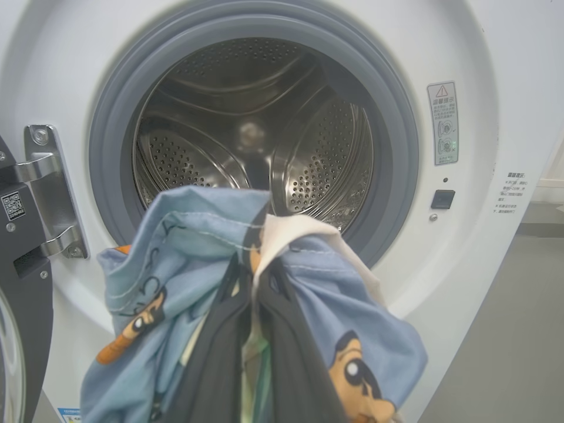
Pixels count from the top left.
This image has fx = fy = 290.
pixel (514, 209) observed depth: 31.6cm.
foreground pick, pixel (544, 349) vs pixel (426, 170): Pixel (426, 170).
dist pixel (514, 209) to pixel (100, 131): 42.0cm.
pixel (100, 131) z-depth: 24.2cm.
